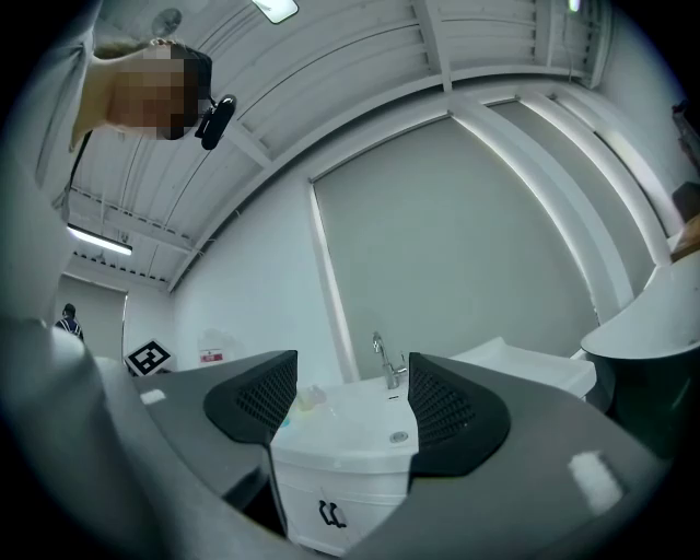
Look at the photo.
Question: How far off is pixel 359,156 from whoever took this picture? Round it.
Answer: 131 centimeters.

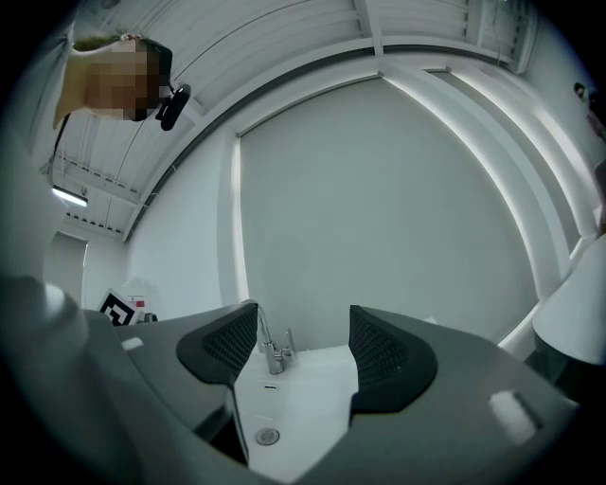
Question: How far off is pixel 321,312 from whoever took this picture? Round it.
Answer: 56 centimeters.

